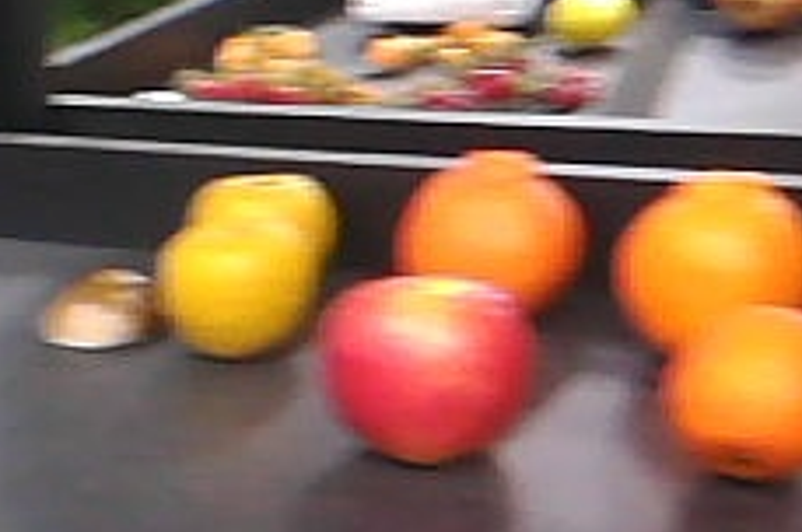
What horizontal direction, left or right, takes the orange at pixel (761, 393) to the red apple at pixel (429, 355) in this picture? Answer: Left
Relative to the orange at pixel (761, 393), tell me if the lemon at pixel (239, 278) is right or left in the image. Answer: Left
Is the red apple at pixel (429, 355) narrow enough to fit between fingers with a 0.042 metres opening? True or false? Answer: False
